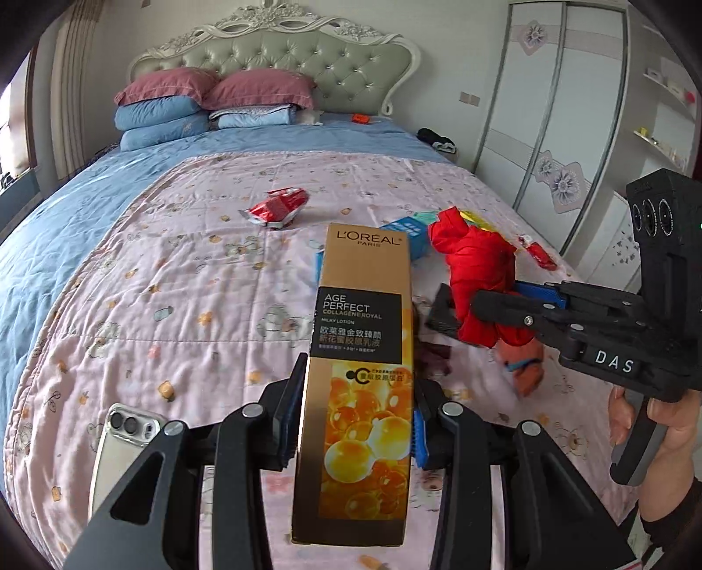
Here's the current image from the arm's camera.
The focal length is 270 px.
Let me know the depth of the spot at pixel x=146, y=193. [meters] Round it. Number only.
=> 0.48
How much more remote from the camera is the spot at pixel x=446, y=160 than the spot at pixel x=221, y=344? [meters] Round it. Number only.
=> 0.72
How much further from the camera does the spot at pixel x=259, y=86 appear to be than the spot at pixel x=399, y=518? [meters] Round it. Number only.
=> 0.99
How much farther into the scene does the spot at pixel x=264, y=252 lie than the spot at pixel x=197, y=477? [meters] Round it. Number only.
=> 0.31
